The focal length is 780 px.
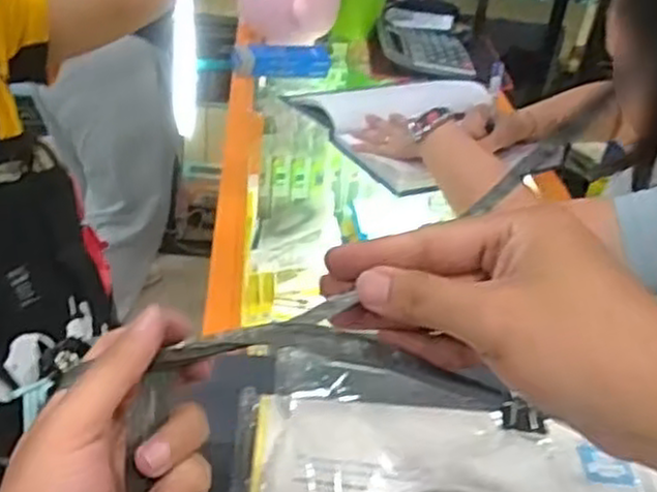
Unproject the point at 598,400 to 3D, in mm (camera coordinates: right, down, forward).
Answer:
(91, 53, 275)

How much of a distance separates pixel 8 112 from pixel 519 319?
26.88 inches

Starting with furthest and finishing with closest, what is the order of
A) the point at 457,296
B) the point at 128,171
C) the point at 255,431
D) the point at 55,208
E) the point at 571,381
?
the point at 128,171
the point at 55,208
the point at 255,431
the point at 457,296
the point at 571,381

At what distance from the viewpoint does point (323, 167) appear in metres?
1.381

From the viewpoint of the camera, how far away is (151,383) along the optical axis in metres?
0.338

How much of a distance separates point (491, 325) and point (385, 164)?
2.517 feet

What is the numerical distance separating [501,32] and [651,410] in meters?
2.406

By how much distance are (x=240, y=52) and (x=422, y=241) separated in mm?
1043

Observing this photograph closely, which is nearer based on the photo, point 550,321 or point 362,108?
point 550,321

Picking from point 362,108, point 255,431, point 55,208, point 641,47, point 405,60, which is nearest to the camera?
point 255,431

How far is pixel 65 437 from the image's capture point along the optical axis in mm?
284

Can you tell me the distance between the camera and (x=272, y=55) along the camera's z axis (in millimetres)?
1374

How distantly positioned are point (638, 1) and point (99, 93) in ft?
4.536

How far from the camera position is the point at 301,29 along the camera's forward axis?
1452 millimetres

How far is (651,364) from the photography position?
26.6 cm

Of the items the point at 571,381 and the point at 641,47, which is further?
the point at 641,47

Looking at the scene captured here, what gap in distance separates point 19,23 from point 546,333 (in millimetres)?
698

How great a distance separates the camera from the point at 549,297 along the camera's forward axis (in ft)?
0.933

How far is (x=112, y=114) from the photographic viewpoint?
1967mm

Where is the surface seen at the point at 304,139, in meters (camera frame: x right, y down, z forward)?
(-0.045, -0.186, 1.370)

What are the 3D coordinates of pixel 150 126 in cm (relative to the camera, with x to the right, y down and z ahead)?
(-47.2, -31.4, 202.2)

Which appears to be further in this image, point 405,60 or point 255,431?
point 405,60

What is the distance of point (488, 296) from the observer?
11.70 inches
